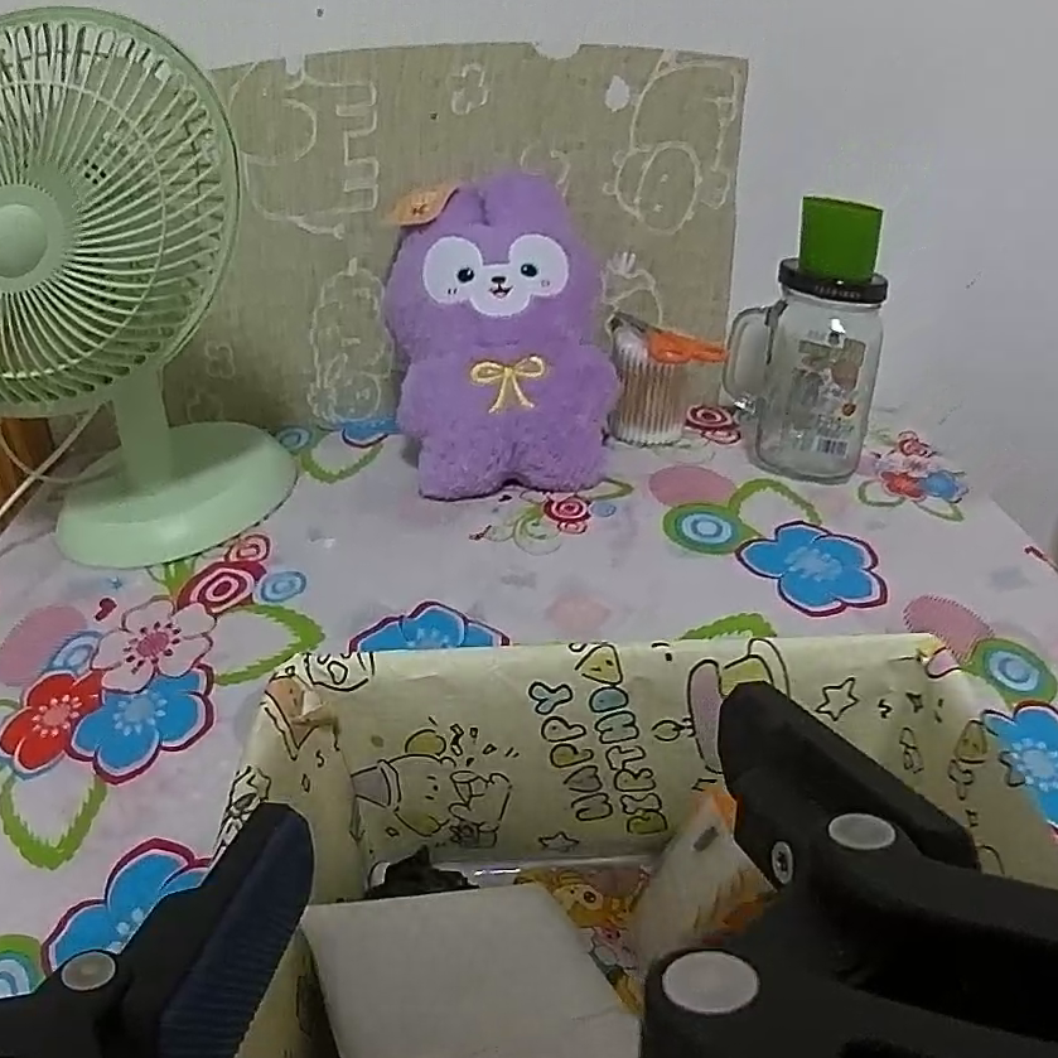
depth at the yellow cartoon-print box	22.1 centimetres
the purple plush toy physical width	13.2 centimetres
the white folded cloth compared to the purple plush toy, nearer	the white folded cloth
